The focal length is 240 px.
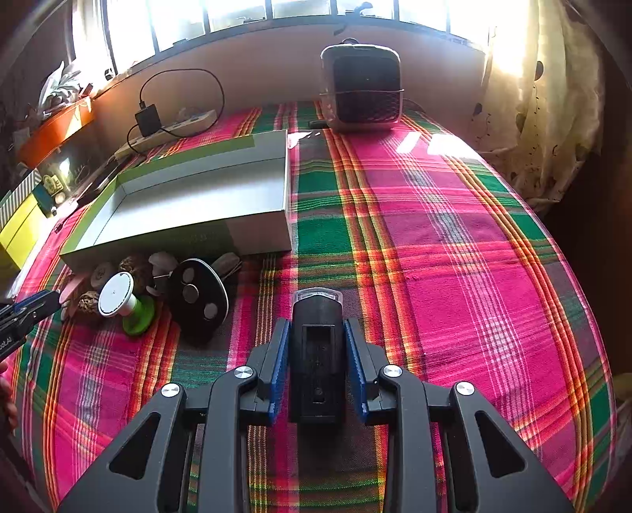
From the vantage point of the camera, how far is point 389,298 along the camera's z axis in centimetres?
13.7

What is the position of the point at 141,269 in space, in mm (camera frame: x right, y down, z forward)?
(-120, 3, 139)

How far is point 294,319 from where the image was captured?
0.366 feet

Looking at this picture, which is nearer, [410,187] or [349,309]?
[349,309]

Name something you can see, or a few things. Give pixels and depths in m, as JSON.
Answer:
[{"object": "small heater", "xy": [362, 87], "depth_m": 0.245}, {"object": "black disc", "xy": [200, 300], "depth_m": 0.126}]

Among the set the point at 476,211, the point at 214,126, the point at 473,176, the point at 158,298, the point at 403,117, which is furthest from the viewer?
the point at 214,126

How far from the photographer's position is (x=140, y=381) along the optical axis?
10.8 cm

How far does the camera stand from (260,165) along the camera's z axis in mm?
249

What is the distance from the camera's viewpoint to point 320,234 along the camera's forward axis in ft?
0.567

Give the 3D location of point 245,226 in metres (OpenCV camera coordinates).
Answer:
(-0.043, -0.024, 0.147)

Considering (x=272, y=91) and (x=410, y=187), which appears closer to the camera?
(x=410, y=187)

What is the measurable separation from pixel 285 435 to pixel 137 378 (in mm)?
99

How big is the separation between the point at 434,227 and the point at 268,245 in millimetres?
126

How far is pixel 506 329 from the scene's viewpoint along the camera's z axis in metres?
0.113

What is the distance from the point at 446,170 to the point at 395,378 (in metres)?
0.248

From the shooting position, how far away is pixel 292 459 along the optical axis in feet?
0.280

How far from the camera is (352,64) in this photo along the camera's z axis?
0.733ft

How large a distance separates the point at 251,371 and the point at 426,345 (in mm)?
91
